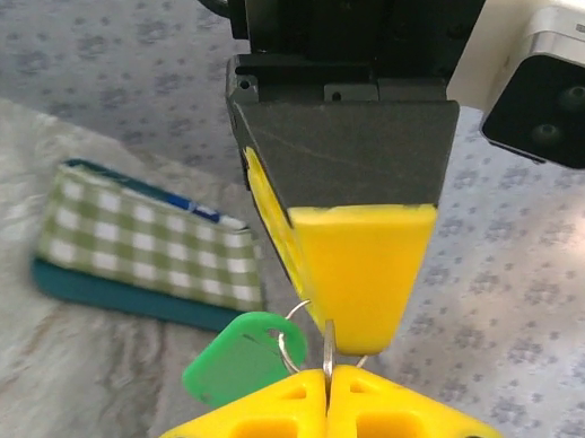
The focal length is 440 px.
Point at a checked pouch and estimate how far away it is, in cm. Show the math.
Location: (106, 231)
Edges: (46, 211), (257, 265)
Apparent size = sqrt((257 - 46)^2 + (265 - 211)^2) = 218 px
Actual size: about 29.3 cm
Distance from the camera = focal length * actual size / apparent size = 440 * 29.3 / 218 = 59.1 cm
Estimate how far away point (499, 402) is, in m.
0.63
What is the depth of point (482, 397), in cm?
64.7
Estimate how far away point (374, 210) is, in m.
0.10
